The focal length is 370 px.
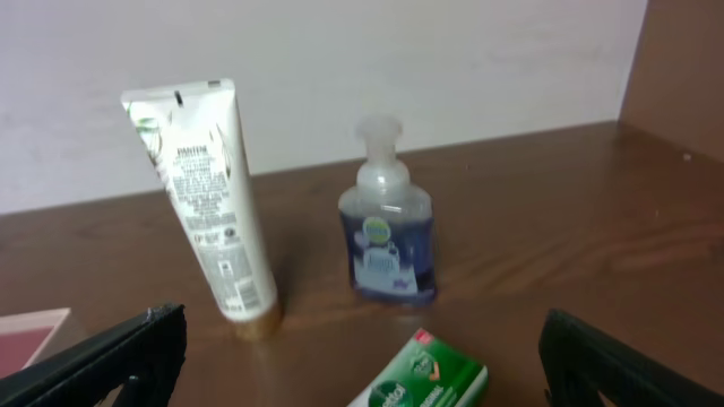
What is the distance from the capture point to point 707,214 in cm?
39.6

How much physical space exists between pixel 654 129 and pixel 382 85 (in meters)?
0.445

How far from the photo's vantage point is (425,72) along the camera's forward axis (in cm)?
56.9

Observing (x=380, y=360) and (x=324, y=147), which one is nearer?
(x=380, y=360)

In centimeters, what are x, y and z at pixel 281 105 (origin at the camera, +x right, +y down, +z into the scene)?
(-11.9, -14.8, 56.4)

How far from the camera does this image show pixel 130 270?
0.421 m

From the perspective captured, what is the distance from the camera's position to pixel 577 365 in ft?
0.259

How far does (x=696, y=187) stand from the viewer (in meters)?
0.445

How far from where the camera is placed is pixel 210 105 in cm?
23.1

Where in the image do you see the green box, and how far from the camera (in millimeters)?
[424,383], 217 millimeters

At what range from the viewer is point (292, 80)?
0.548 m

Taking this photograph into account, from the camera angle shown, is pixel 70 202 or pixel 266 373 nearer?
pixel 266 373

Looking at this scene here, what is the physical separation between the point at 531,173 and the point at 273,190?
377mm

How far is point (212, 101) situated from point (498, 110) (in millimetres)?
513

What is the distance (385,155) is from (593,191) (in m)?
0.334

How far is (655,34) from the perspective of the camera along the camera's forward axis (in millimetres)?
563

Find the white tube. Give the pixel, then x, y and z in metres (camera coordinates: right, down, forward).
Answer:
[209, 193], at (-0.101, -0.005, 0.249)

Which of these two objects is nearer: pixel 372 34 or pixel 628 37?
pixel 372 34

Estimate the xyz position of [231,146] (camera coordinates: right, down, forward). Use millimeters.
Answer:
(-84, -37, 242)
